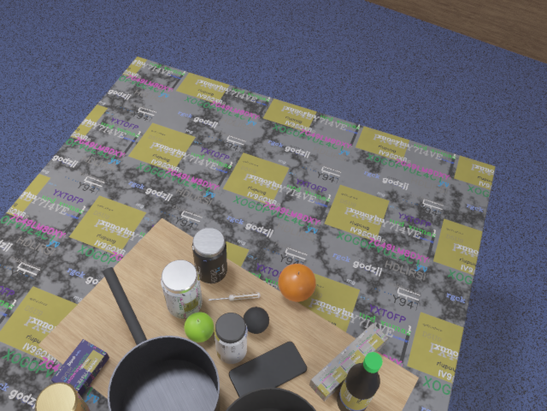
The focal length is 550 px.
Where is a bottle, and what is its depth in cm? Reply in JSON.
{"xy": [361, 384], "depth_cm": 97.1}
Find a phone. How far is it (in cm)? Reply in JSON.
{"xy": [268, 369], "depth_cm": 113.7}
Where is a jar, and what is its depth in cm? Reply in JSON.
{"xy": [181, 288], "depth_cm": 109.9}
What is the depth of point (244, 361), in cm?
115.2
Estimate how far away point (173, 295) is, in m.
1.111
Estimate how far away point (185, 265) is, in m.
1.131
